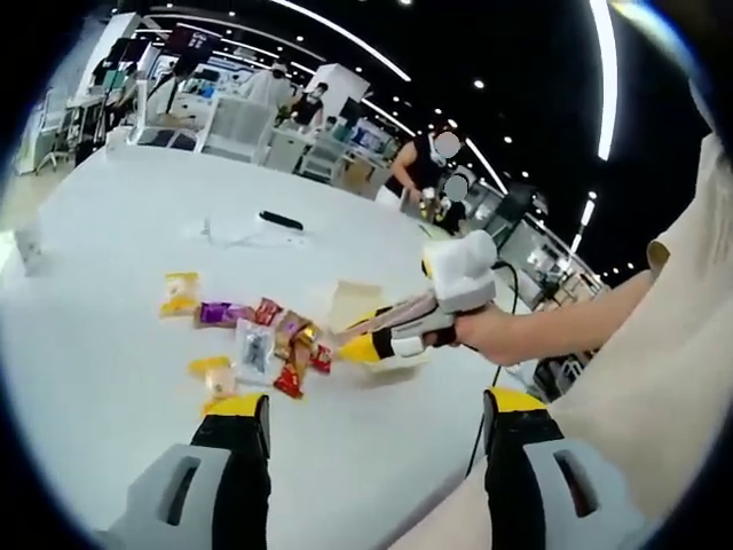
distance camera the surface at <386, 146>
4.741 m
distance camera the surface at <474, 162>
4.682 m
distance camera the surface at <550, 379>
1.928 m
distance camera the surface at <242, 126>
1.171 m
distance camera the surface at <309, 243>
0.571 m
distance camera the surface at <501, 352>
0.231 m
